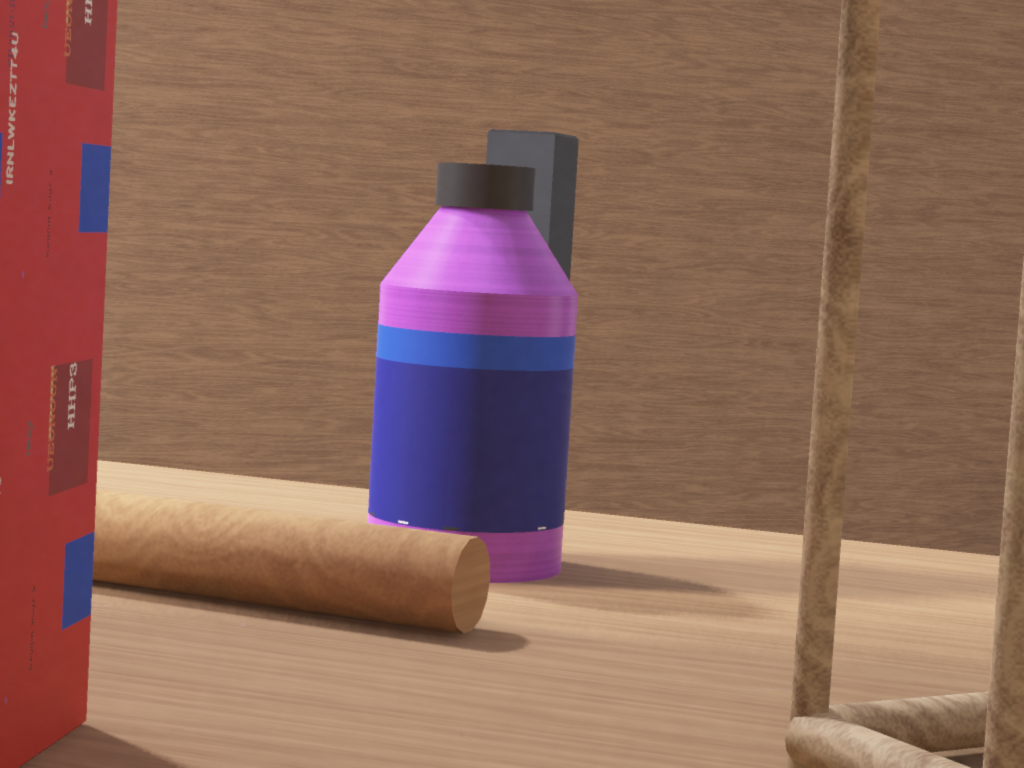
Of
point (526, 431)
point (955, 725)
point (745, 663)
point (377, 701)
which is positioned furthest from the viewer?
point (526, 431)

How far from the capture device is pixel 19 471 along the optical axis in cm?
37.0

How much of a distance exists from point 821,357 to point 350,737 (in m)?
0.12

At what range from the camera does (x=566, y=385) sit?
616 mm

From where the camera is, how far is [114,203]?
3.87 m

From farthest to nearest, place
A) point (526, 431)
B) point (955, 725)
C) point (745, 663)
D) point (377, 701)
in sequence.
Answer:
point (526, 431) > point (745, 663) > point (377, 701) > point (955, 725)

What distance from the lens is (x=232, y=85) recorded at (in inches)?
154.61

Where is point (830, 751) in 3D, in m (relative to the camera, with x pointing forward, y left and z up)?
(0.396, -0.062, -0.071)

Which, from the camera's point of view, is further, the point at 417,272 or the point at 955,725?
the point at 417,272

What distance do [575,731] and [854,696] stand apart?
0.273 ft

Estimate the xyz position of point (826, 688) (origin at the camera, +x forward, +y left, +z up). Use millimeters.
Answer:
(407, -63, -61)

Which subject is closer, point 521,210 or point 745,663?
point 745,663

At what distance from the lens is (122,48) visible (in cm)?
384.8

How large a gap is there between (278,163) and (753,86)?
1042 mm

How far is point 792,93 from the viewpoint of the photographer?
4346 millimetres

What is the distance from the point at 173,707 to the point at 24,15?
15.5 centimetres

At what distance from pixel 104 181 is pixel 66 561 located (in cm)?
7.5

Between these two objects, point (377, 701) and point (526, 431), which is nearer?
point (377, 701)

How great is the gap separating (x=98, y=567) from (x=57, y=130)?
0.676 ft

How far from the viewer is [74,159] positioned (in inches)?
15.22

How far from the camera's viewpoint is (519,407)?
0.60 m

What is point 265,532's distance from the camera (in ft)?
1.76

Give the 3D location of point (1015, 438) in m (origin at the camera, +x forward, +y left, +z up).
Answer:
(0.356, -0.088, -0.009)
